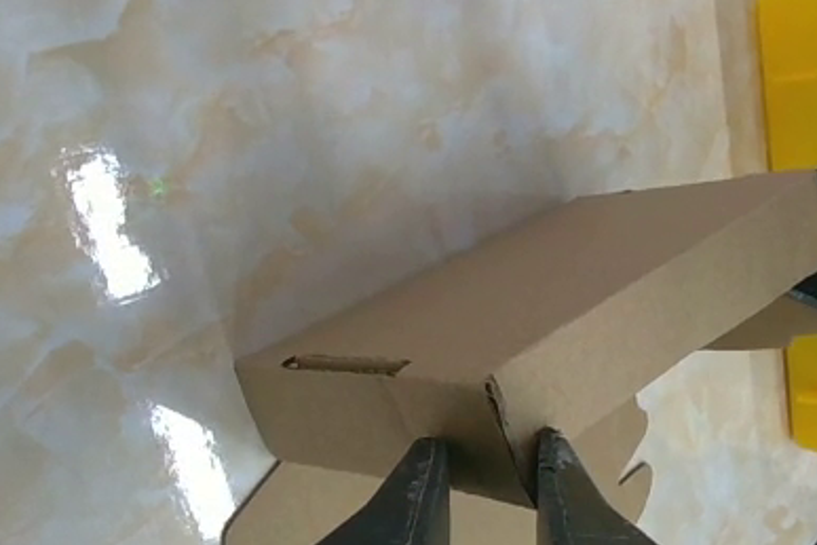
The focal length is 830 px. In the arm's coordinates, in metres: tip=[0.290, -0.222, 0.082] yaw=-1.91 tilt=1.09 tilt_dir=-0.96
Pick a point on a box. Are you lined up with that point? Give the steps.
Box: pixel (535, 330)
Going straight down, the gripper lands at: (493, 458)
Error right in the picture: about 0.007 m
Error up in the picture: about 0.023 m
Picture right, in the arm's axes = (cos(yaw), sin(yaw)) = (cos(-1.91), sin(-1.91)) = (-0.333, -0.943)
Picture up, in the arm's axes = (-sin(yaw), cos(yaw)) = (0.943, -0.333)
Move = error right * picture right + error up * picture up = 0.007 * (-0.333, -0.943) + 0.023 * (0.943, -0.333) = (0.019, -0.014) m
Goal = tip + move = (0.290, -0.222) + (0.019, -0.014) = (0.309, -0.236) m
Distance to move = sqrt(0.019^2 + (-0.014)^2) = 0.024 m
Lined up (within 0.02 m)? 0.024 >= 0.02, so no
